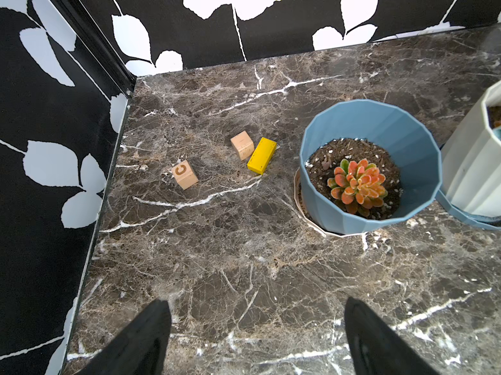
What is the projected distance from the fingertips to the blue pot at (378,122) along the approach direction?
1: 20.5 centimetres
2: 91.6 centimetres
3: 43.3 centimetres
-> 1
fingertips to the red-green succulent at (359,190) under 10 centimetres?
1: Yes
2: No
-> 2
Would a 20 centimetres advance of the TCP along its approach vector fall short of the yellow block at (265,150)?
1: No
2: Yes
-> 2
